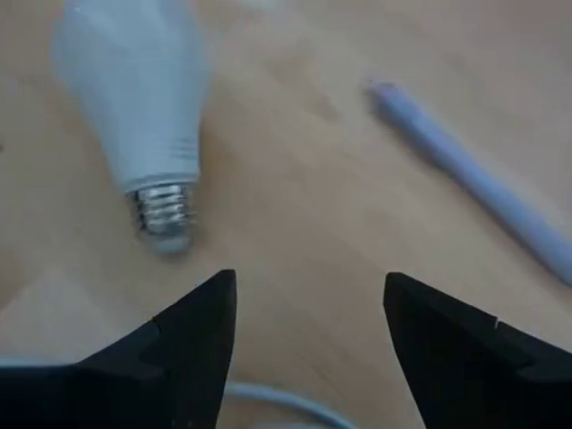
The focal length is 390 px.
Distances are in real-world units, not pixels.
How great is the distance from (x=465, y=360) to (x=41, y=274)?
0.154m

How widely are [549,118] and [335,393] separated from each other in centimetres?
18.0

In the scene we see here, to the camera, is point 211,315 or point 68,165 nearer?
point 211,315

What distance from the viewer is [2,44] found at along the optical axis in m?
0.188

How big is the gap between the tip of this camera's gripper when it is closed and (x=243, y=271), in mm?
58

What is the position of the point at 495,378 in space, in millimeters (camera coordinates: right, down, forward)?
(34, 27, 64)

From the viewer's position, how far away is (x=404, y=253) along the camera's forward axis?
0.173 meters

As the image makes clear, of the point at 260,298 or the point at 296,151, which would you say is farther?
the point at 296,151

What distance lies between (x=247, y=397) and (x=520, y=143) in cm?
17.8

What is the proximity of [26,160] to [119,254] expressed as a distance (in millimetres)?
62

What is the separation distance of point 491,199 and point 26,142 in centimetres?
21.4

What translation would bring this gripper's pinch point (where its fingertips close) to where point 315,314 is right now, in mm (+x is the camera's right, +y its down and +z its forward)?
(5, 21, 49)

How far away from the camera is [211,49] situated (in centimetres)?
20.1

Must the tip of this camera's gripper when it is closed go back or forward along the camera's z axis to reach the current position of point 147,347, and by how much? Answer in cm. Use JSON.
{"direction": "back", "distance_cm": 4.7}

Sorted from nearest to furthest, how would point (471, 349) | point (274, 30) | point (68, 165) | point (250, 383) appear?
point (471, 349), point (250, 383), point (68, 165), point (274, 30)

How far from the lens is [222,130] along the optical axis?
18.4 centimetres

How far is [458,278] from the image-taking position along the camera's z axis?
171 millimetres

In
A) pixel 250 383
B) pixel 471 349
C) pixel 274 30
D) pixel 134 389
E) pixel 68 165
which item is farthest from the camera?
pixel 274 30

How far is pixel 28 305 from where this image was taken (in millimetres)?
147

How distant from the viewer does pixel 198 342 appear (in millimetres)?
69

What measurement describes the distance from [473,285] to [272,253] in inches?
3.49

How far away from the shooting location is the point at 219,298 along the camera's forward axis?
8.4cm

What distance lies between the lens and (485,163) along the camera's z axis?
0.190m

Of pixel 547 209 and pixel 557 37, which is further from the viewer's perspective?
pixel 557 37

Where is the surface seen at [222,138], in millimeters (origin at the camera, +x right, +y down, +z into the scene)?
(-30, -36, 183)

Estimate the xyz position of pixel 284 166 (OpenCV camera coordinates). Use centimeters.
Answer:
(-0.1, -2.2, 18.1)

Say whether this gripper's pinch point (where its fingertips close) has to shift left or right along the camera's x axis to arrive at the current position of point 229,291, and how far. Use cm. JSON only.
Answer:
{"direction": "left", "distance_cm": 2.0}
